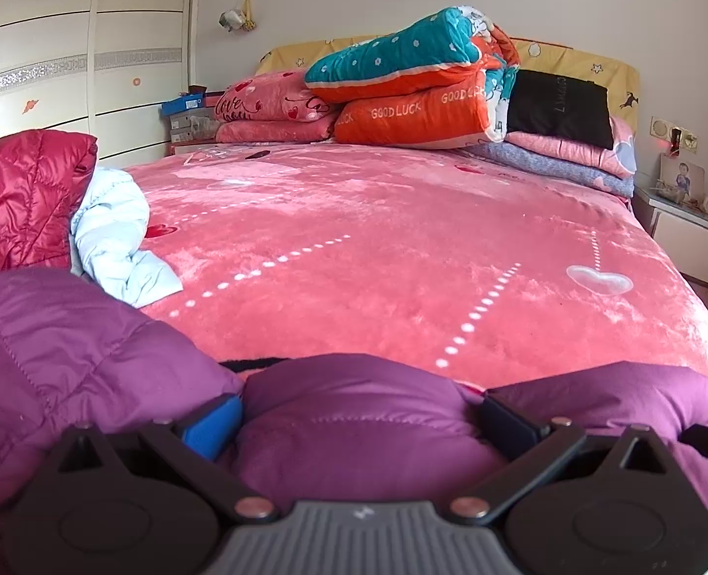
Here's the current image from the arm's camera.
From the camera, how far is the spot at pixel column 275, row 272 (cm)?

Maybe 29.7 cm.

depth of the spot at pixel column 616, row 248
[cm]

43.6 cm, roughly.

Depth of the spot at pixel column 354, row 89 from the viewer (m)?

The spot at pixel column 354, row 89 sits about 1.081 m away.

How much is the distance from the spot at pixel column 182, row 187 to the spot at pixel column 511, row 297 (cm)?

57.3 cm

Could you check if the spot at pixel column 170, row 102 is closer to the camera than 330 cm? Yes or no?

Yes.

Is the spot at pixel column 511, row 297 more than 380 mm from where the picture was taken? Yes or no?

No.

